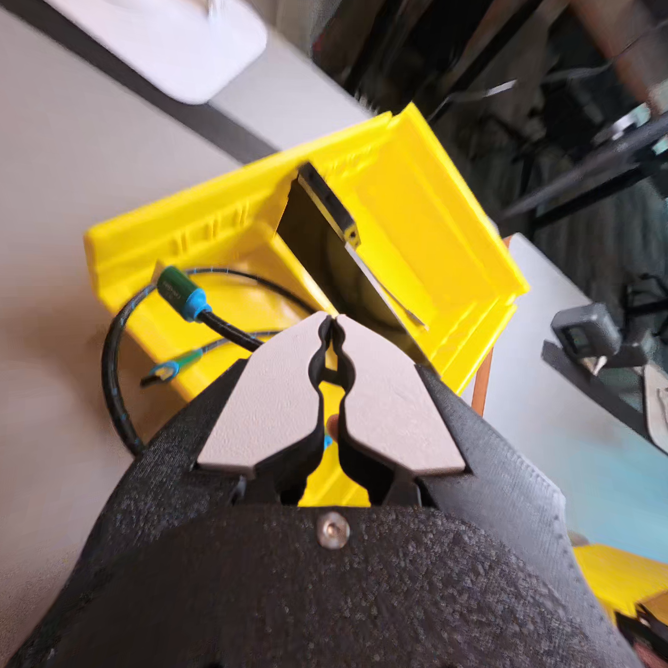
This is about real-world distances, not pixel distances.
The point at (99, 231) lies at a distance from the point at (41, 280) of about 118 millimetres.
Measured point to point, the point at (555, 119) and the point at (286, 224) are 1977 millimetres apart.
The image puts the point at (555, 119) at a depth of 1454 millimetres.
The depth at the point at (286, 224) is 246 millimetres.
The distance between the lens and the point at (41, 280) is 197 millimetres.
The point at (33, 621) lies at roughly 166 millimetres from the camera.
